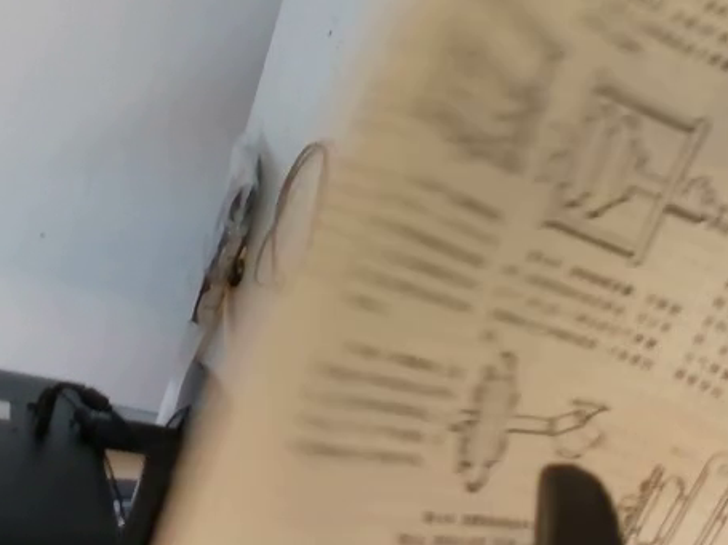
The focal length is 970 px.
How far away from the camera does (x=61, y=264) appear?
0.70 metres

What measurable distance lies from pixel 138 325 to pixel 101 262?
5.6 centimetres

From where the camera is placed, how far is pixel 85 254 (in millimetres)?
705

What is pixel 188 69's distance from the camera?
67.1 centimetres

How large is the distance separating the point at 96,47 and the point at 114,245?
0.14 meters

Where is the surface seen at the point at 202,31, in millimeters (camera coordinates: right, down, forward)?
(-109, -164, 663)

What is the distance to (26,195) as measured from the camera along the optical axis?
68.0cm

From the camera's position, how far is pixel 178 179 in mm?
698

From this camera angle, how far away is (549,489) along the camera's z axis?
10.9 centimetres

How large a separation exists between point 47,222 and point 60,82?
3.96 inches

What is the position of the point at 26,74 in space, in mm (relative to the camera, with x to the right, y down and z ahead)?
(-222, -131, 649)

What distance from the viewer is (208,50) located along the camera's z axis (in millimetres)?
669

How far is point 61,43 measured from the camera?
0.65 m

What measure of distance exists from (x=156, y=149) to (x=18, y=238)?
0.379 feet
